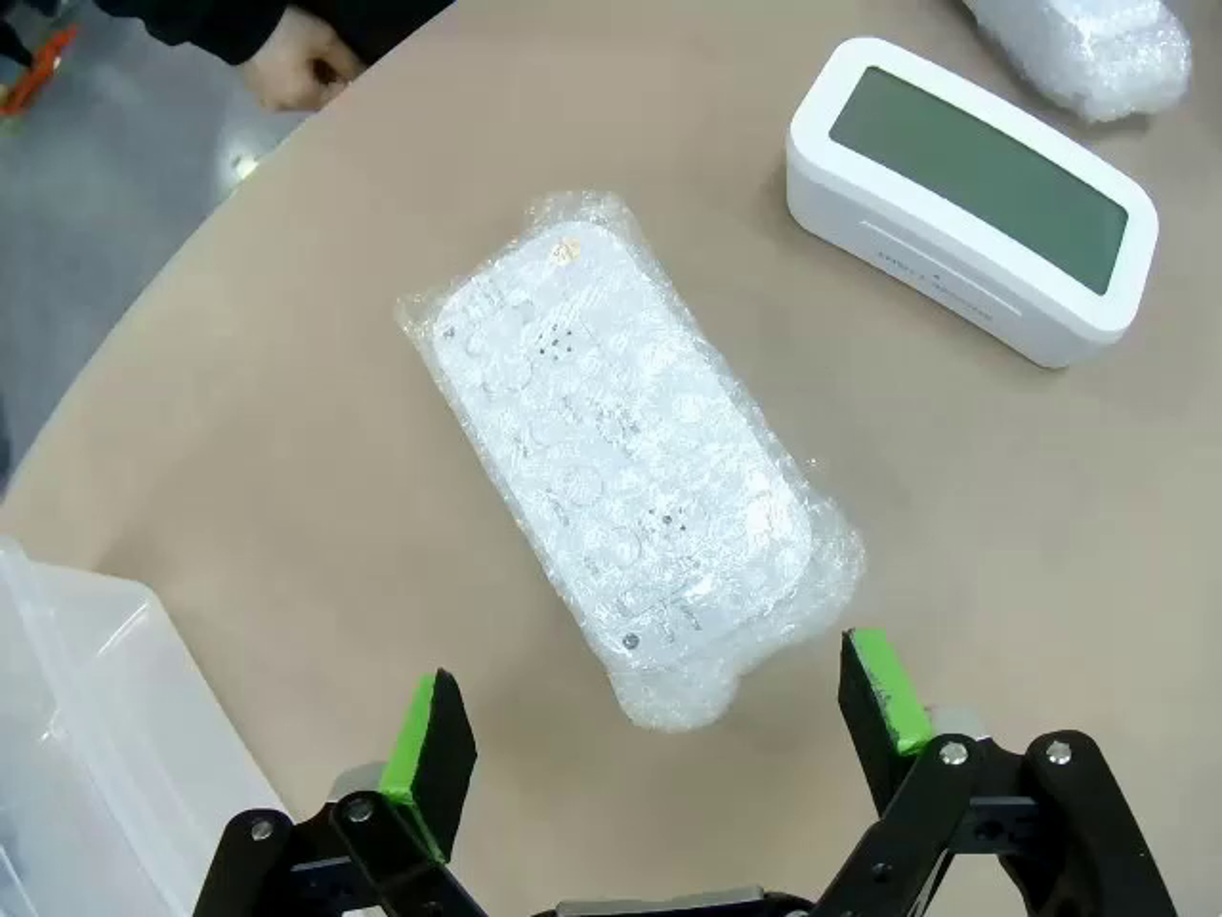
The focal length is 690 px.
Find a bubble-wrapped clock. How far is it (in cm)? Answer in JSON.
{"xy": [623, 461], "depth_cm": 19.8}
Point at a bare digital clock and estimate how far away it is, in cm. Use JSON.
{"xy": [972, 190], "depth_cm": 19.5}
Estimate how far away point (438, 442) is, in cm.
26.7
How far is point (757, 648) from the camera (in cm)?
19.8
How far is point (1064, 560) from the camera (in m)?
0.218
